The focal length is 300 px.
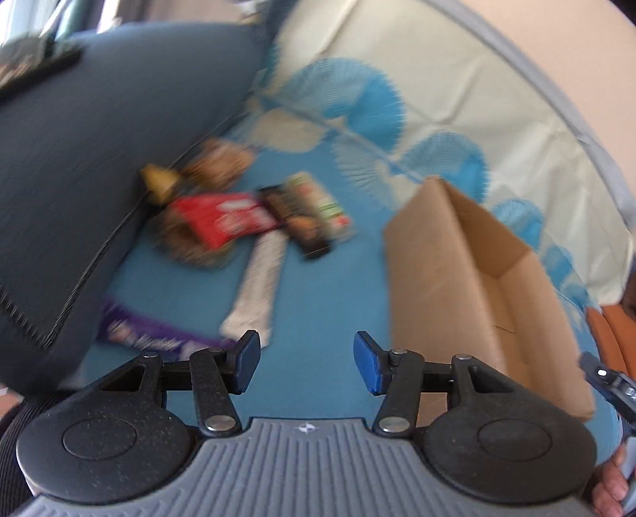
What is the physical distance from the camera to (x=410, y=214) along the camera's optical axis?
39.1 cm

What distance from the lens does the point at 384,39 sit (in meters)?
0.451

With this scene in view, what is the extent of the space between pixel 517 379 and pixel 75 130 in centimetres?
56.7

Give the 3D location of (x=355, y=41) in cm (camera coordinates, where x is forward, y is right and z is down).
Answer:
(45.3, 9.3, -44.5)

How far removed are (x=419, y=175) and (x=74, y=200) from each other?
63.4 cm

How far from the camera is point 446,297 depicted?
0.266 meters

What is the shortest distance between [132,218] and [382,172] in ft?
1.601

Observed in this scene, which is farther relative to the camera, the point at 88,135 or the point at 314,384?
the point at 314,384

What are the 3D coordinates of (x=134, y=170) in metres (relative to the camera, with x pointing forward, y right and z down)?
(0.202, -0.142, -0.078)

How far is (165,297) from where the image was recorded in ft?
0.750

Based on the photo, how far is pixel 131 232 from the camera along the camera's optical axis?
0.242 metres

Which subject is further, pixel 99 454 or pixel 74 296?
pixel 74 296

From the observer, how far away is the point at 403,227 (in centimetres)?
39.8

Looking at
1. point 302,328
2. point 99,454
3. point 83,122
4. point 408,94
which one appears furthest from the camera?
point 408,94

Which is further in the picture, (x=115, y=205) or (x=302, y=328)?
(x=302, y=328)

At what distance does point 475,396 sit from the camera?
2.55 inches

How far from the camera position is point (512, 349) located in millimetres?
385

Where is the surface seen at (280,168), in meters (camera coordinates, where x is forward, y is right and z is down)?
(0.437, -0.044, -0.150)

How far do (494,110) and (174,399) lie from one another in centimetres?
78.5

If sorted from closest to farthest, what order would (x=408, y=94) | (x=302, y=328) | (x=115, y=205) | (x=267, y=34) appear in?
1. (x=115, y=205)
2. (x=302, y=328)
3. (x=267, y=34)
4. (x=408, y=94)

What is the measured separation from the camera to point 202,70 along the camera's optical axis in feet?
0.846

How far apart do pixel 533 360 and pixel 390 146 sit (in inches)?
19.54

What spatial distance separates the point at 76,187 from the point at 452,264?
321 millimetres
